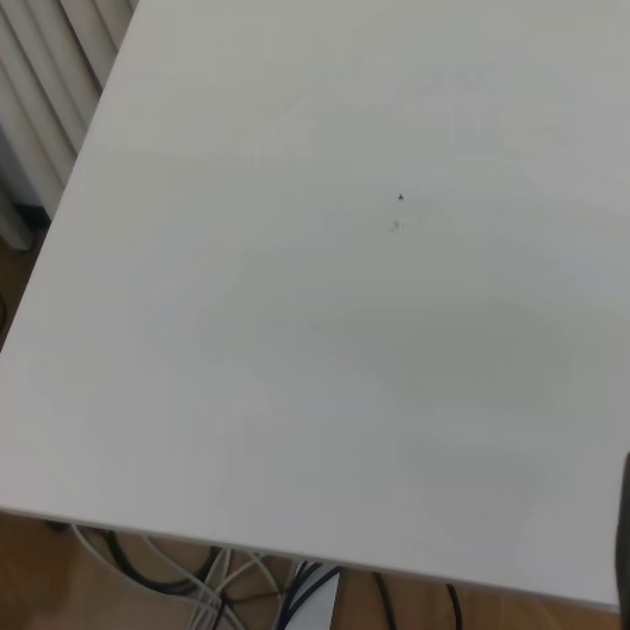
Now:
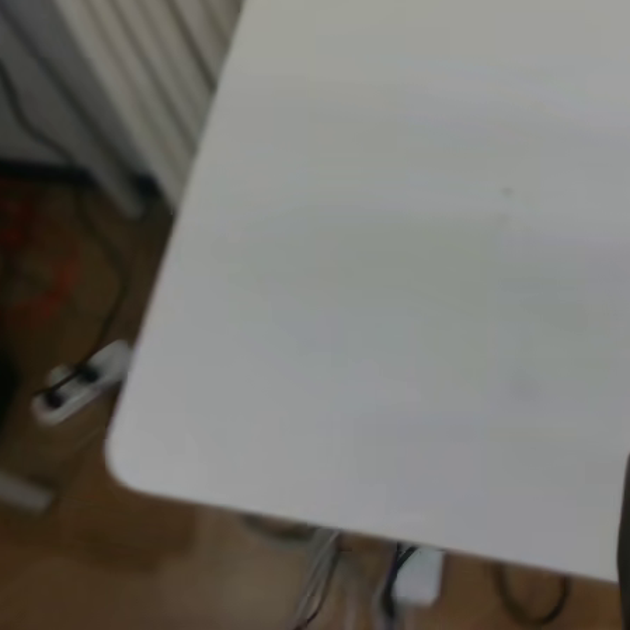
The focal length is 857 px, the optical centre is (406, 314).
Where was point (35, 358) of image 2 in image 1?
out of view
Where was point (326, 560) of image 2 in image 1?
[210, 612]
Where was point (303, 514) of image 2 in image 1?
[176, 529]
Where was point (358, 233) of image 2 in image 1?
[248, 240]
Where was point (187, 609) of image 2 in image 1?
out of view
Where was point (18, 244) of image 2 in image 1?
out of view
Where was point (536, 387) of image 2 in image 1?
[426, 398]
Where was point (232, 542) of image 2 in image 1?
[109, 595]
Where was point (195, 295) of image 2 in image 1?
[69, 299]
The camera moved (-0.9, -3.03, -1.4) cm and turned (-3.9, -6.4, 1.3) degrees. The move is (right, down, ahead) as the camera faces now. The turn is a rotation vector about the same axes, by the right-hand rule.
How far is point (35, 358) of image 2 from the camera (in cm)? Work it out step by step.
In image 1: out of view, so can't triangulate
Depth by eye ≈ 182.0 cm
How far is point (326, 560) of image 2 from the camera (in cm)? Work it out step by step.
In image 1: (210, 612)
Lens distortion: small
Corrected for the turn = (210, 612) rotated by (3.9, 6.4, -1.3) degrees = (317, 546)
Shift in y = 546 - 560 = -14 px
Pixels from centre = 546 - 314 = 232 px
Depth = (focal length * move down - pixels from centre * move ahead) / shift = (857 * (-3.03) - 232 * (-1.4)) / (-14) = (-2596.71 - (-324.8)) / (-14) = -2271.91 / (-14) = 162.3 cm
